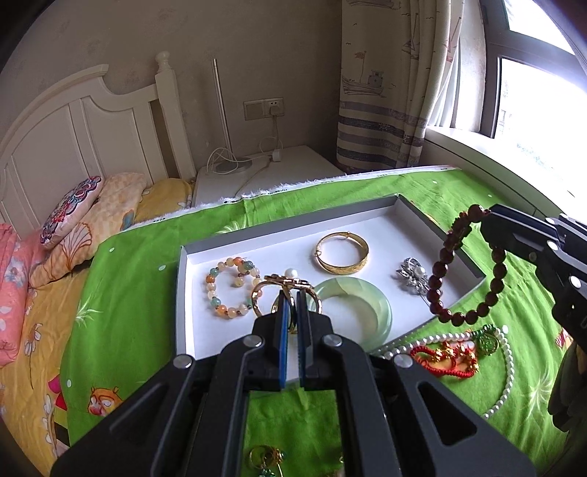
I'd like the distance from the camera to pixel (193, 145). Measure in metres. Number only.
0.842

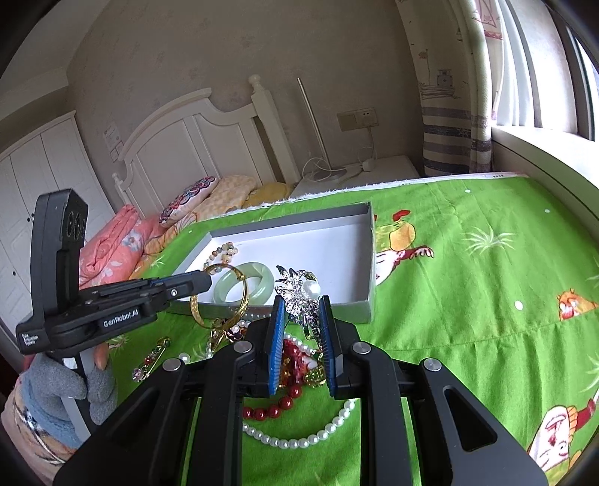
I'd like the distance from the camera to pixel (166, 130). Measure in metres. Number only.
1.081

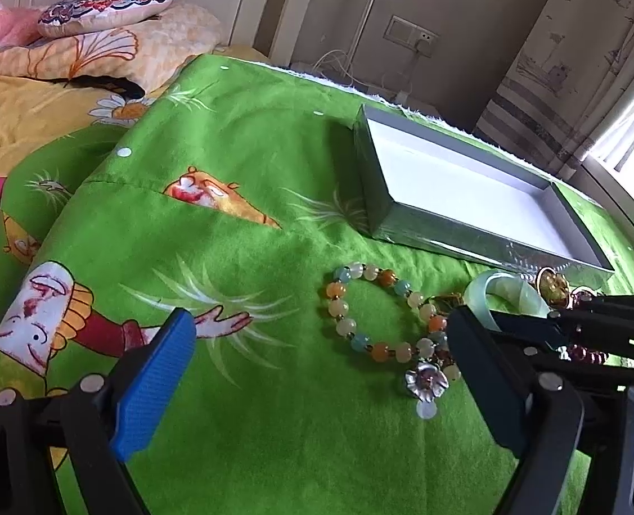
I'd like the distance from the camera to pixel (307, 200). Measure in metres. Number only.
0.236

